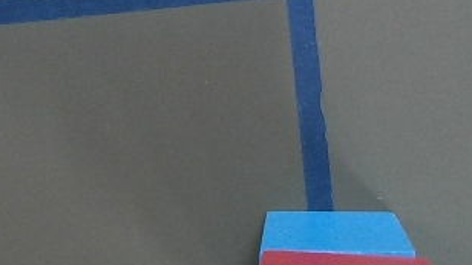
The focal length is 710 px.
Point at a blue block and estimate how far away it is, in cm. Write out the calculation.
Location: (339, 227)
Edge pixels: (264, 234), (405, 234)
Span in pixels = 405 - 264 = 141 px
Physical span ≈ 4.6 cm
Distance = focal length * physical span / span in pixels = 710 * 4.6 / 141 = 23.2 cm
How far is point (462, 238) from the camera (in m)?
0.265
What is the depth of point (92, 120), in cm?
26.3
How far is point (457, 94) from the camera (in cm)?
26.3
